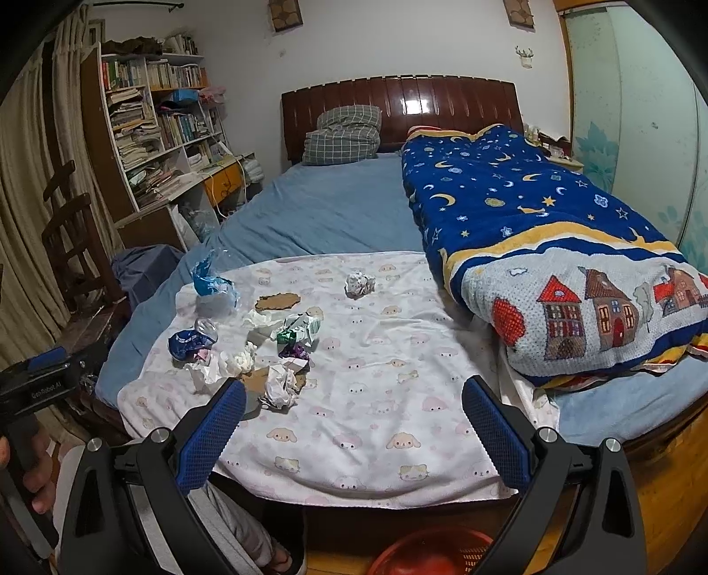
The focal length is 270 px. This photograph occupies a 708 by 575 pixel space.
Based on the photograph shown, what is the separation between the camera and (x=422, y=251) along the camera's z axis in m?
0.643

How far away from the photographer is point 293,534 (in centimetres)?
51.2

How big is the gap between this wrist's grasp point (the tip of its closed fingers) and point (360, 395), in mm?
238

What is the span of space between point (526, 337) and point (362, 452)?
0.223 metres

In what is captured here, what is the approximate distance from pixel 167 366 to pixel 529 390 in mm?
607

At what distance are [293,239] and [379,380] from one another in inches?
21.28

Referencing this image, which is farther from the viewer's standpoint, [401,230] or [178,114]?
[178,114]

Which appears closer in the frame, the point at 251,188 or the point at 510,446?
the point at 510,446

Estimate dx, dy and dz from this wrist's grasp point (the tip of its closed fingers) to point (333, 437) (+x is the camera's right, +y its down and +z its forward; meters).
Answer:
(-0.025, 0.120, 0.164)

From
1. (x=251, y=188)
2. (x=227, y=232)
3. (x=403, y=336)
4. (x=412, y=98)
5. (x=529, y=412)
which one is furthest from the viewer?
(x=251, y=188)

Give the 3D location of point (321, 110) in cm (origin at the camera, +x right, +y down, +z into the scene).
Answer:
(-23.0, -139.6, 159.9)

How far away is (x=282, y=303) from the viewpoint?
535mm

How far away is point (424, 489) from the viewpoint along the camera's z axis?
0.782ft

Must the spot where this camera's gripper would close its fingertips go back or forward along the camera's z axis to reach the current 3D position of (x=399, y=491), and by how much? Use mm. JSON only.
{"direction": "forward", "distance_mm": 114}

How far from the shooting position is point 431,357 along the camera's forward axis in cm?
38.5

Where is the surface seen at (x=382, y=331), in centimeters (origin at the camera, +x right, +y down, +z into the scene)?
(4.7, 4.5, 44.4)

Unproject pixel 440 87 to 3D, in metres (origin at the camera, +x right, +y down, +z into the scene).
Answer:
(0.612, -1.529, 1.401)

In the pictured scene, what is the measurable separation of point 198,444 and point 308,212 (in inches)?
37.37

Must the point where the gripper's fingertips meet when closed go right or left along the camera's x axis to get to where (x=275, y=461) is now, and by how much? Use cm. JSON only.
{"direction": "left", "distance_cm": 9.3}

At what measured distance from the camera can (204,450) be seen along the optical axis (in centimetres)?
7.2

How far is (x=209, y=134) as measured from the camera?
1566mm

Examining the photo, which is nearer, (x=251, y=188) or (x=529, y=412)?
(x=529, y=412)

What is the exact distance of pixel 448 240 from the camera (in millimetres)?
502

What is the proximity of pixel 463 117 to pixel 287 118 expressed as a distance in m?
1.272

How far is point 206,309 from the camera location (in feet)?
1.800

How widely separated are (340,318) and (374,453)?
0.253m

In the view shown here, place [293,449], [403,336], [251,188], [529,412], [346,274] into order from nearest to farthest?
[529,412] < [293,449] < [403,336] < [346,274] < [251,188]
